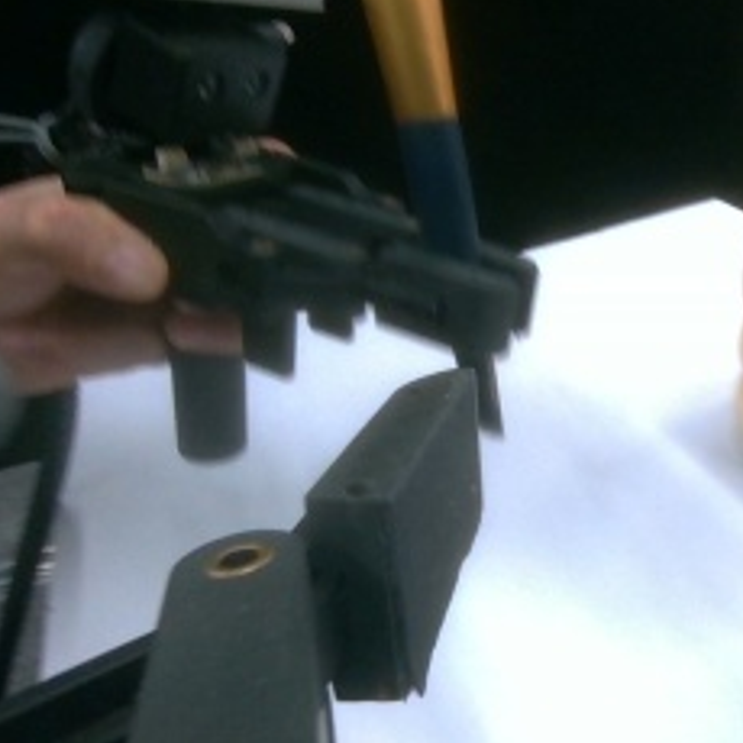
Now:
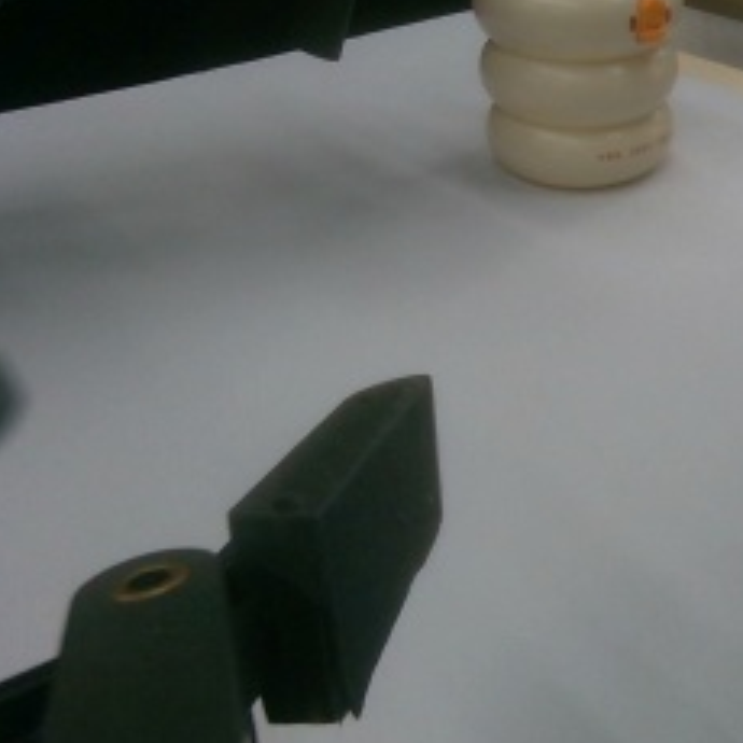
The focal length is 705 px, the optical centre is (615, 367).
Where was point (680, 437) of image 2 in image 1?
out of view
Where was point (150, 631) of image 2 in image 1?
on the gripper
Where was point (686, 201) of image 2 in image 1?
out of view
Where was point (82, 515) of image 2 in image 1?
out of view
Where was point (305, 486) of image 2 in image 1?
on the gripper
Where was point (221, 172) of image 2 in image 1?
hidden
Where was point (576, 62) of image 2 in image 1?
out of view
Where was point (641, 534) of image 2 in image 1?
out of view
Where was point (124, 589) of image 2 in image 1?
on the gripper
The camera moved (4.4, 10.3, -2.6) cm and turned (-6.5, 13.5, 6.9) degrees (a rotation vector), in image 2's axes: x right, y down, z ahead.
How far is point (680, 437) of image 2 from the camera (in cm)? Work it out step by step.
In image 1: out of view, so can't triangulate
Depth by eye ≈ 24.0 cm
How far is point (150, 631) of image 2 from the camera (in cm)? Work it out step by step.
In image 1: it moves with the camera, so can't triangulate
Depth by eye ≈ 5.5 cm
